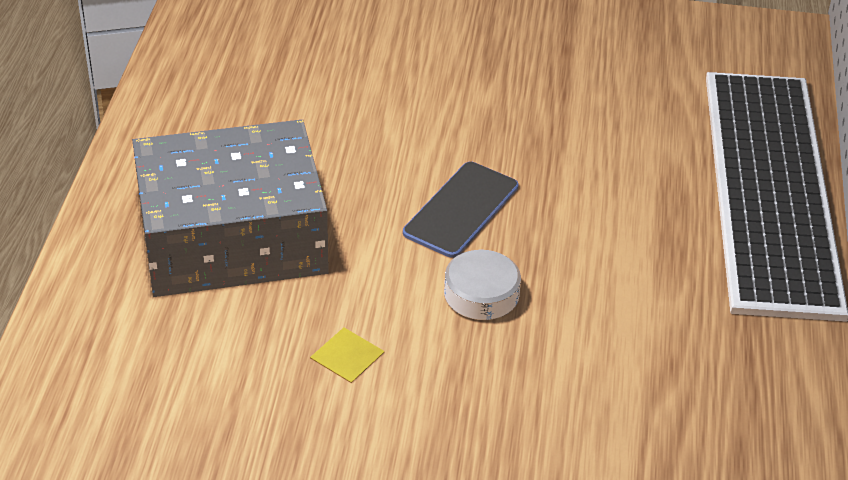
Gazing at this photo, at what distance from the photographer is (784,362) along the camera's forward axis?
67.76 inches

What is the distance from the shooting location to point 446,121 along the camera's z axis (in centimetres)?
200.8

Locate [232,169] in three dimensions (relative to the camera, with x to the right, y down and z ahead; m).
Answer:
(-0.216, -0.079, 1.777)

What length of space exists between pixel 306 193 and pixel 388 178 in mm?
195

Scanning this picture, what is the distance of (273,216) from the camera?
1722 millimetres

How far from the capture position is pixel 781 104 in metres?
2.028

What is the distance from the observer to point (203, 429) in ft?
5.345

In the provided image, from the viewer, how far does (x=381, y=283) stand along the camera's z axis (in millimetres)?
1792

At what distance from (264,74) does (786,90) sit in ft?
2.233

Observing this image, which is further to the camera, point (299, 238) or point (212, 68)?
point (212, 68)

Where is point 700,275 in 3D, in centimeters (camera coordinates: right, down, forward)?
(31.9, 4.1, 181.7)

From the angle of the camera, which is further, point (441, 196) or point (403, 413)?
point (441, 196)

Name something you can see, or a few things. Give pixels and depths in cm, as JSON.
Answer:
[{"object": "tile", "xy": [347, 355], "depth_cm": 170.7}, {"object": "box", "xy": [231, 207], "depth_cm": 173.1}]

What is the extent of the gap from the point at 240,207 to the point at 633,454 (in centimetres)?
50.2

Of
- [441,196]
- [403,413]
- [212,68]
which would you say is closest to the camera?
[403,413]

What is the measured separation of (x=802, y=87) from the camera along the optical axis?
81.03 inches

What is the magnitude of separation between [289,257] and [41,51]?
194.9 centimetres

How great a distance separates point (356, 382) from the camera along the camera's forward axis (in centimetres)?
168.2
